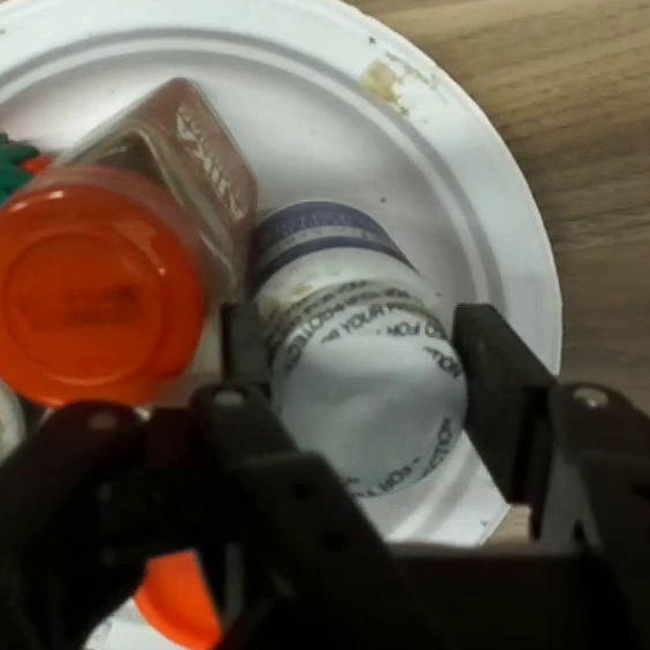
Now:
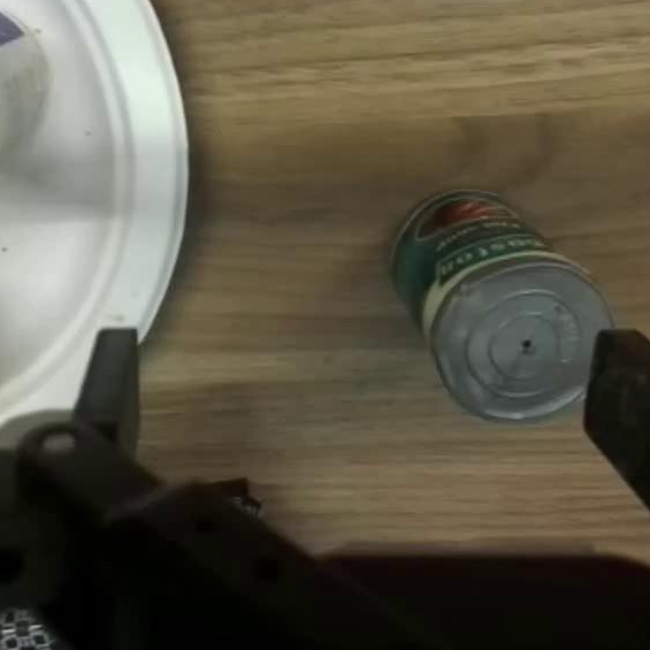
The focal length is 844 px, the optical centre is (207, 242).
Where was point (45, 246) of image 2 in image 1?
hidden
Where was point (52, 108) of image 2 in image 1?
hidden
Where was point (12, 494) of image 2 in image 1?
on the gripper
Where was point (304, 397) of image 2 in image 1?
out of view
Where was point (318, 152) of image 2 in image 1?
out of view
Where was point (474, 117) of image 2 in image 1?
out of view
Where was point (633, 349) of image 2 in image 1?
on the gripper
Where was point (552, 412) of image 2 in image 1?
out of view
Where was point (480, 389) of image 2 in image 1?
out of view
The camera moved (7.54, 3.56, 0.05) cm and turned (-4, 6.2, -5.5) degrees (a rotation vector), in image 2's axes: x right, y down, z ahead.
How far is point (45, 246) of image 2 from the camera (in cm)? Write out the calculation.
In image 1: hidden, so can't triangulate
Estimated depth ≈ 26.7 cm
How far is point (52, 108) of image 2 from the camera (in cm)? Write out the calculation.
In image 1: hidden, so can't triangulate
Estimated depth ≈ 25.3 cm
